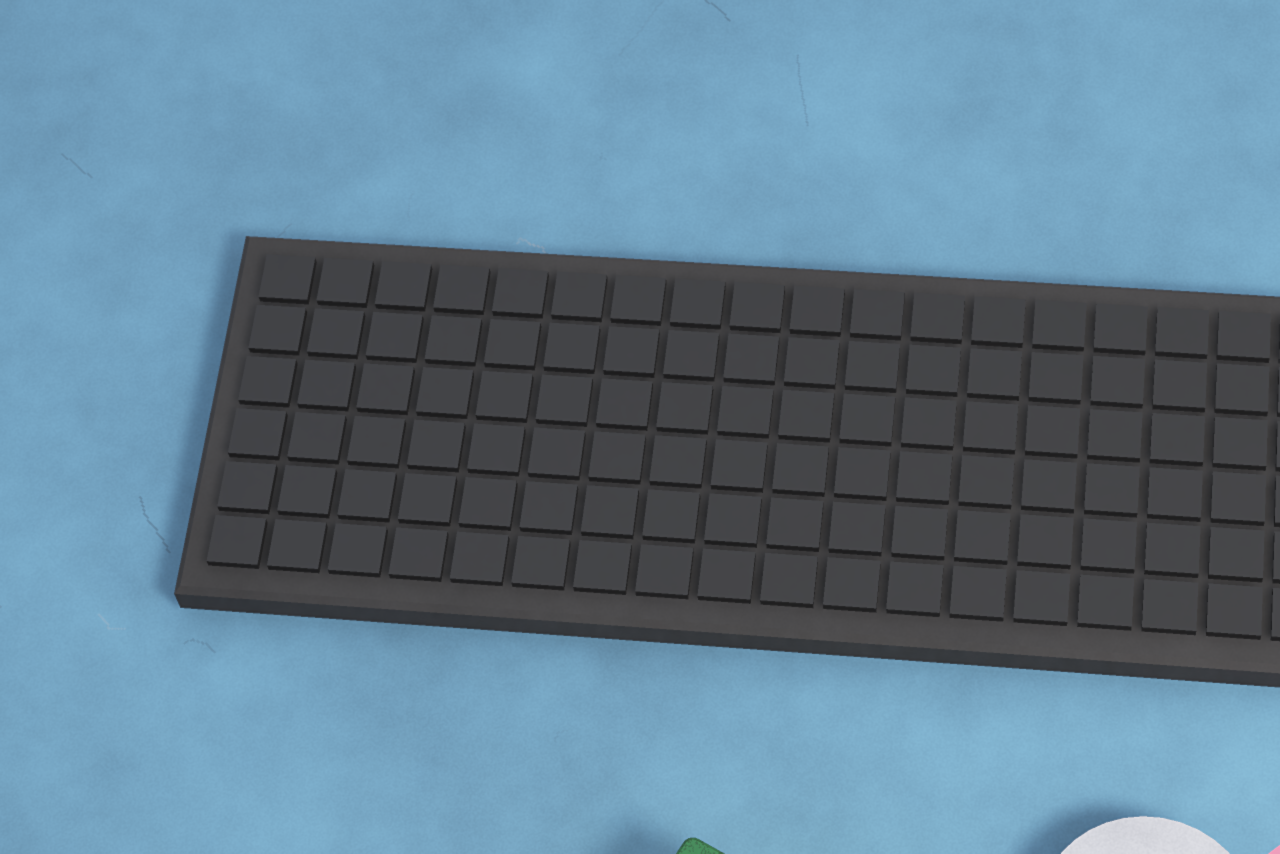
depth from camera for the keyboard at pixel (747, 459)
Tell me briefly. Roughly 103.8 centimeters from the viewpoint.
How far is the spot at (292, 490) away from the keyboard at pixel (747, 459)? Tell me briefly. About 14.1 centimeters.
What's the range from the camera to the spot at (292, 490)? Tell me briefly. Maybe 104.5 centimeters.
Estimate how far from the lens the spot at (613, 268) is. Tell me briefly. 107.9 centimeters.
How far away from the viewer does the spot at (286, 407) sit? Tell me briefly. Roughly 106.3 centimeters from the viewpoint.
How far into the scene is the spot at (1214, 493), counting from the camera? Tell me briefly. Roughly 102.0 centimeters from the viewpoint.
